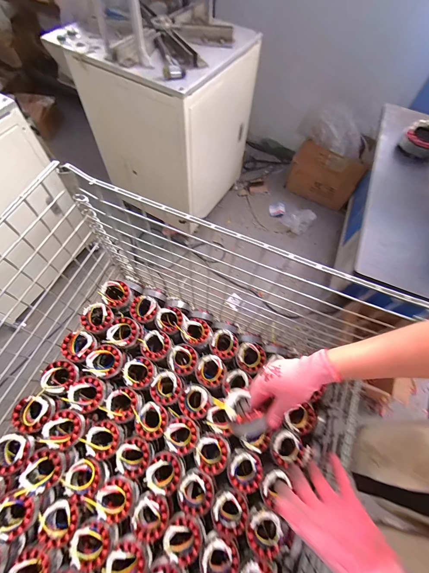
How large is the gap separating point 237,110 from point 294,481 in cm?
131.7

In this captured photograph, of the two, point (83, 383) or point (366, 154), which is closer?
point (83, 383)

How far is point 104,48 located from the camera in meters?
0.857

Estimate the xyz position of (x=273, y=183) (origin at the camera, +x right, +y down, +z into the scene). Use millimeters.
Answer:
(362, -633, 1588)

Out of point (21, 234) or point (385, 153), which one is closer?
point (21, 234)

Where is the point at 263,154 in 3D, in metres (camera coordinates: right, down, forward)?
(0.324, -0.873, 1.711)

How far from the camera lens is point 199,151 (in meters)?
1.130

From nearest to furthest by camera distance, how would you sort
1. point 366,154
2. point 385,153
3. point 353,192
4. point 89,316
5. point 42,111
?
point 385,153 → point 89,316 → point 366,154 → point 353,192 → point 42,111

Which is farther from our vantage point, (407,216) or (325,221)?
(325,221)

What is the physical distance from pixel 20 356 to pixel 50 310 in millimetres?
120

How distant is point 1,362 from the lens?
55.1 cm

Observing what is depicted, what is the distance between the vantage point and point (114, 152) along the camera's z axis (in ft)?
3.658

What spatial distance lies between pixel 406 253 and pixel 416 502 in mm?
411

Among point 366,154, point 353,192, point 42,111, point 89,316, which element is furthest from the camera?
point 42,111

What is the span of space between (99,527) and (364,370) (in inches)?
26.77

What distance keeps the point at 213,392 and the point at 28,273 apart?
21.91 inches

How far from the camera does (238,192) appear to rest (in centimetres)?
158.7

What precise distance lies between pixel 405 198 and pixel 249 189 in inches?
43.84

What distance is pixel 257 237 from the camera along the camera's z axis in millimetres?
1462

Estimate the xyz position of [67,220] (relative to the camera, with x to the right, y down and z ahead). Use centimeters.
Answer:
(-33.2, -14.9, 58.5)

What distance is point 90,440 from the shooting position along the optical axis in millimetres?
652

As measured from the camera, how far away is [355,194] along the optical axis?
1395mm

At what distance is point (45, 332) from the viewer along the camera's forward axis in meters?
0.654
